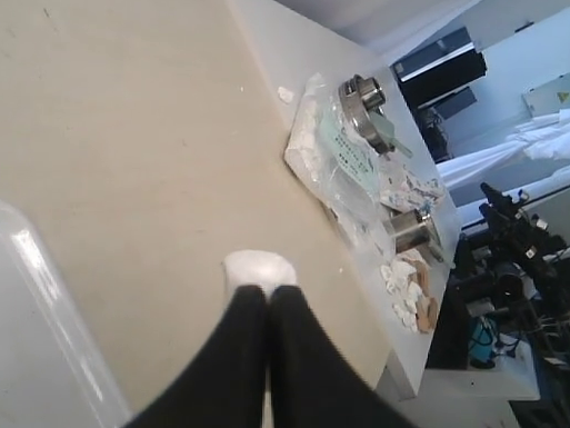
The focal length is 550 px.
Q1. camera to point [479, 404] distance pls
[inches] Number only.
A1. 60.7

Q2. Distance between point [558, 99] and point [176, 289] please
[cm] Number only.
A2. 580.1

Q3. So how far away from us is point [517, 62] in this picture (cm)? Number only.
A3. 539.1

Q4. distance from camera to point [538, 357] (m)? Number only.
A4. 1.487

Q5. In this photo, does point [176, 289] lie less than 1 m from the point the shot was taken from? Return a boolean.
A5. true

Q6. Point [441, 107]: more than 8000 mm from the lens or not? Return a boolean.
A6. false

